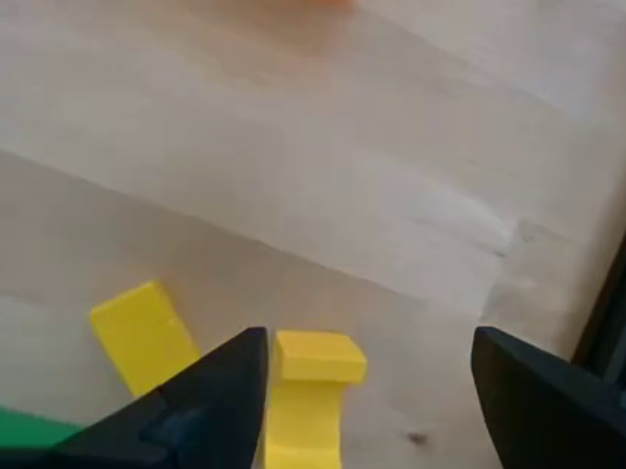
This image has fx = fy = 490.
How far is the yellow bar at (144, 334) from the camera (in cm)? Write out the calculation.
True size ~ 2.7 cm
Edge pixels: (108, 356), (178, 316)
Size in the image = sqrt((178 - 108)**2 + (356 - 316)**2) = 81 px
Distance = focal length * true size / size in the image = 490 * 2.7 / 81 = 16.3 cm
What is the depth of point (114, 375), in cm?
18.0
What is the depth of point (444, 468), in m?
0.21
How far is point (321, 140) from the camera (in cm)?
18.1
